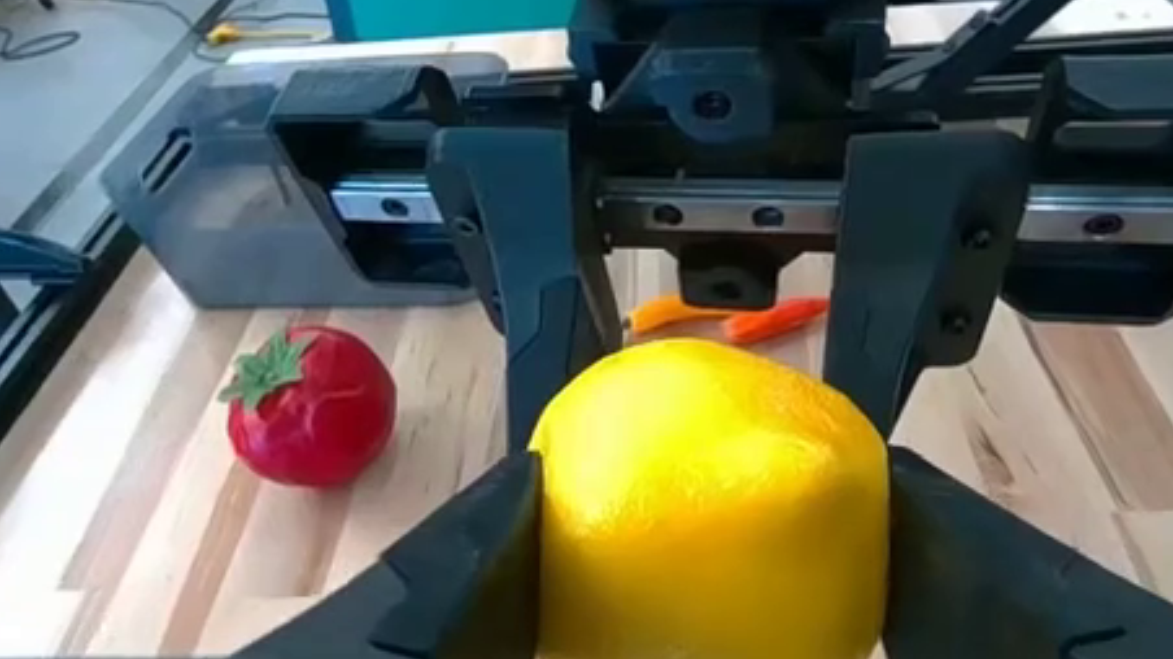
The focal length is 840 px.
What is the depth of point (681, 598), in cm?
9.0
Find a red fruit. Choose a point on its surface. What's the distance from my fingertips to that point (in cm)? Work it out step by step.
Where the fingertips would meet: at (706, 497), depth ≈ 11.0 cm
Red fruit: at (315, 395), depth ≈ 33.3 cm
Ahead = object depth − fingertip depth = 33.3 − 11.0 = 22.3 cm
Right of the fingertips ≈ -13.4 cm
Down from the fingertips ≈ -0.1 cm
Straight-line distance = √(ahead² + right² + down²) = √(22.3² + (-13.4)² + (-0.1)²) = 26.0 cm
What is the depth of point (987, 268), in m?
0.14
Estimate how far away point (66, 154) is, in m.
2.50
